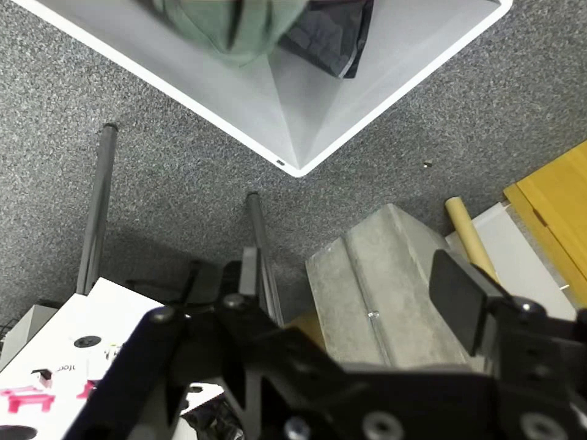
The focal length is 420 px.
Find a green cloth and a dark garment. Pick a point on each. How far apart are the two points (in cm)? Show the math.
Green cloth: pixel (235, 22), depth ≈ 70.3 cm
Dark garment: pixel (324, 38), depth ≈ 72.8 cm
Gap in the image plane ≈ 15.4 cm
Depth gap = 72.8 − 70.3 = 2.5 cm
Distance = √(gap in the image plane² + depth gap²) = √(15.4² + 2.5²) = 15.6 cm
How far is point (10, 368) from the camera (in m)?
1.188
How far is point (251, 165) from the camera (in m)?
1.705
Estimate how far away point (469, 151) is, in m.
1.844
